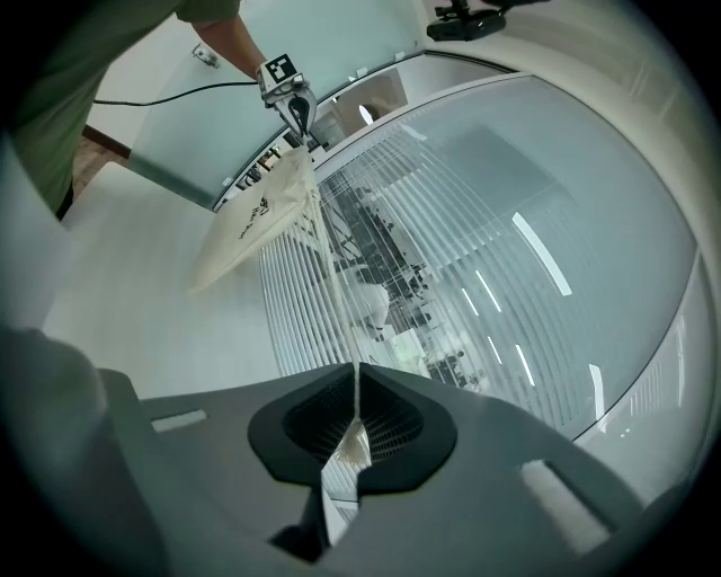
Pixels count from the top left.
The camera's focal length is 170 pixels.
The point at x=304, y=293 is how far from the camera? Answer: 49.2 cm
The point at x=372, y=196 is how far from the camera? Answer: 48.8 cm
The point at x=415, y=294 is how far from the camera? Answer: 37.8 cm
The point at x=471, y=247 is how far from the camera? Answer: 33.9 cm
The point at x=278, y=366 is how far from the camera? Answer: 41.5 cm
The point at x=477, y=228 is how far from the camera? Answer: 33.9 cm
